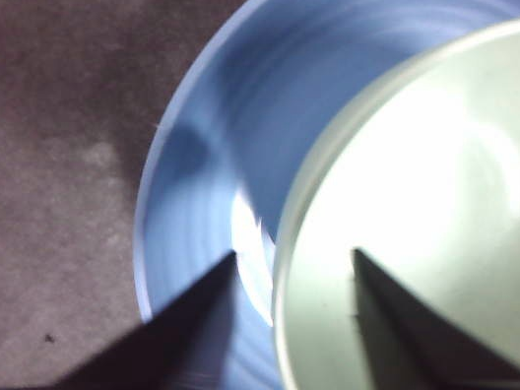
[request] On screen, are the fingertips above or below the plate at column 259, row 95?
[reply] below
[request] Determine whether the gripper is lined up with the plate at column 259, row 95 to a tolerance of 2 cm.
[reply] nope
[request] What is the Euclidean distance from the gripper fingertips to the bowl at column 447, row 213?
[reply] 7 cm
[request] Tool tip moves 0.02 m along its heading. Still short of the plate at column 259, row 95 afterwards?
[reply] yep
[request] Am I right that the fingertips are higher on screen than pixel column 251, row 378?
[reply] yep
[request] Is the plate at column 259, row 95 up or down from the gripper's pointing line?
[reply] up
